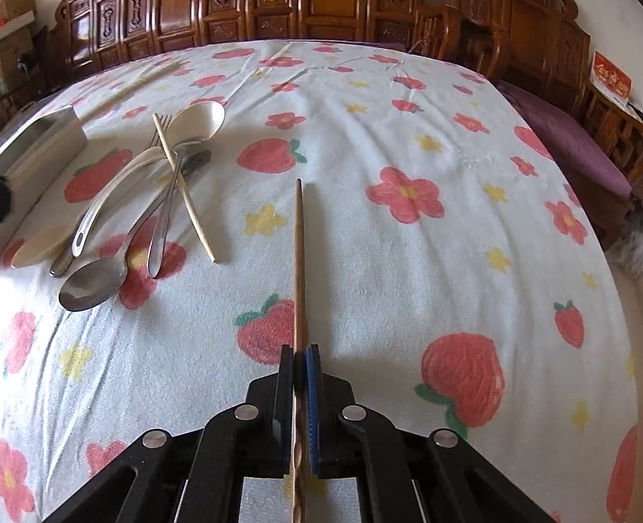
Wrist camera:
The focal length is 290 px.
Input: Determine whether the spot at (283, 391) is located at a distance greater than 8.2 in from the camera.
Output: No.
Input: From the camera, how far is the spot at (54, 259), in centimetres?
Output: Around 15.3 cm.
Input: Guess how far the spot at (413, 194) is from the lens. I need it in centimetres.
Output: Roughly 19.7 cm.
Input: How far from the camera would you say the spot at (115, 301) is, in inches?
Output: Approximately 5.4 in.
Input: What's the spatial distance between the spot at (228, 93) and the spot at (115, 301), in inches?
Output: It's about 10.9 in.
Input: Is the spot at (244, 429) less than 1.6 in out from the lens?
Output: No.
